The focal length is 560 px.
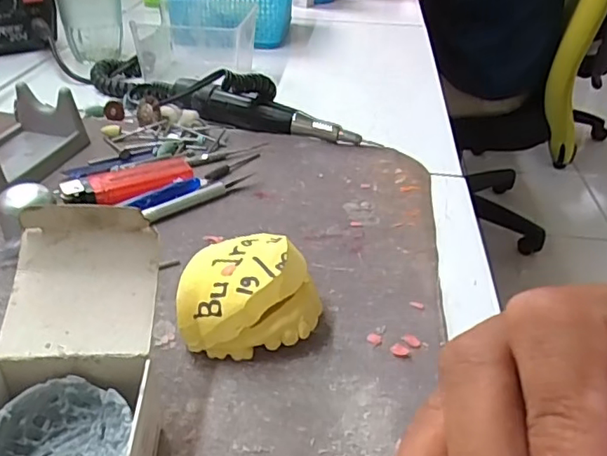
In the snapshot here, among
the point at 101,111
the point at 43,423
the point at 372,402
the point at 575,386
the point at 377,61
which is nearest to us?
the point at 575,386

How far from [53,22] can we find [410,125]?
2.235 feet

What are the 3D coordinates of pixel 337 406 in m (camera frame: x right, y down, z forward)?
(0.013, 0.070, 0.221)

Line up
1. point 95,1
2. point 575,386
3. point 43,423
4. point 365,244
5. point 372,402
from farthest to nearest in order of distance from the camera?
point 95,1 → point 365,244 → point 372,402 → point 43,423 → point 575,386

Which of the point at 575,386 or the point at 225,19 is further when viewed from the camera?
the point at 225,19

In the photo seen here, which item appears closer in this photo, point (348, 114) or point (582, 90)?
point (348, 114)

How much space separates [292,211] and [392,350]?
11.8cm

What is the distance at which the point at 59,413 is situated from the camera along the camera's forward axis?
0.192 meters

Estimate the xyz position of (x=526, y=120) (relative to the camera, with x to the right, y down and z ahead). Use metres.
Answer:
(0.534, -0.258, 1.367)

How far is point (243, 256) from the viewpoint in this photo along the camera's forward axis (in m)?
0.241

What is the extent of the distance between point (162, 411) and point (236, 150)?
0.220m

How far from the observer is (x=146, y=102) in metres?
0.414

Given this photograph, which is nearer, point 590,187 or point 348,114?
point 348,114

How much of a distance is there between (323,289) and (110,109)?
25.6cm

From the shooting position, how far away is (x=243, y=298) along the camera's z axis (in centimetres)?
22.5

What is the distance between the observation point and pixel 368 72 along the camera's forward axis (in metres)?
0.841

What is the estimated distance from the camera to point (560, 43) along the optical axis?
125.2 cm

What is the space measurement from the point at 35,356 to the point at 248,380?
0.270ft

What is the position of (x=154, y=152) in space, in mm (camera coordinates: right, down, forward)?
(-106, -53, 388)

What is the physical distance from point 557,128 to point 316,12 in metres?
0.795

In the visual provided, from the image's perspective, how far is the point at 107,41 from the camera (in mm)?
553

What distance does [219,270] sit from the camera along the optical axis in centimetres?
23.7

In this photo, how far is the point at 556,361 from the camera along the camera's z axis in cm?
11.7
